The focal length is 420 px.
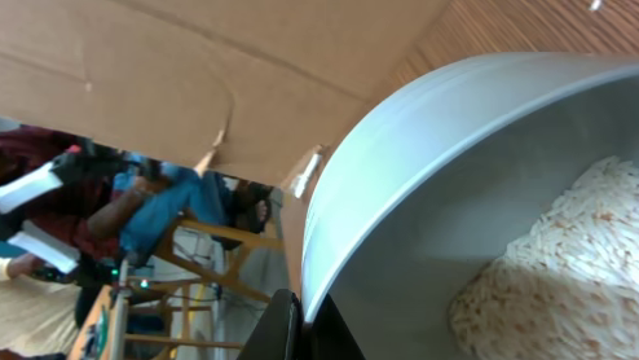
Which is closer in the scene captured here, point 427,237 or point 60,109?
point 427,237

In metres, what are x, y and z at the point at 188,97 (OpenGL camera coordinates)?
(-0.116, 0.072, -0.362)

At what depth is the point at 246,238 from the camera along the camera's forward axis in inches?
68.02

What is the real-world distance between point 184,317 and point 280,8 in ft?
9.344

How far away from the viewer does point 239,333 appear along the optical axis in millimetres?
2519

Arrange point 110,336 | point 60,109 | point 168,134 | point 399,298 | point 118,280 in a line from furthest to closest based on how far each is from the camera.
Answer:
point 118,280, point 110,336, point 168,134, point 60,109, point 399,298

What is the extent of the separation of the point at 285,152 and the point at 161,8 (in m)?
0.190

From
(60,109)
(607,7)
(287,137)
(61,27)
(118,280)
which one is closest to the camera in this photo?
(607,7)

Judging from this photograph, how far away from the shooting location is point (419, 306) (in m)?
0.133

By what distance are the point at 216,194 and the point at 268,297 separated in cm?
73.2

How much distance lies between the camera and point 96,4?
0.947 feet

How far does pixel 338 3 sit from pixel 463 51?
103 mm

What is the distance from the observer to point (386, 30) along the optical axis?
0.353 metres

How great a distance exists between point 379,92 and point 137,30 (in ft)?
0.706

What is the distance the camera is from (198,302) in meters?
2.914

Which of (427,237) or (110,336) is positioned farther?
(110,336)

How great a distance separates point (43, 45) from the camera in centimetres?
30.2

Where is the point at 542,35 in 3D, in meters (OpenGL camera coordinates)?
(0.139, 0.090, -0.262)

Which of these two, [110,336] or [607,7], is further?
[110,336]

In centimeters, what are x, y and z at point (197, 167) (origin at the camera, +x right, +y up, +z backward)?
(-12.5, 1.3, -42.6)

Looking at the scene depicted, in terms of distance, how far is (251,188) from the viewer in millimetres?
1849

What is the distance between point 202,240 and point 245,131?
278.3 centimetres

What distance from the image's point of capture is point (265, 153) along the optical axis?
43.7 centimetres
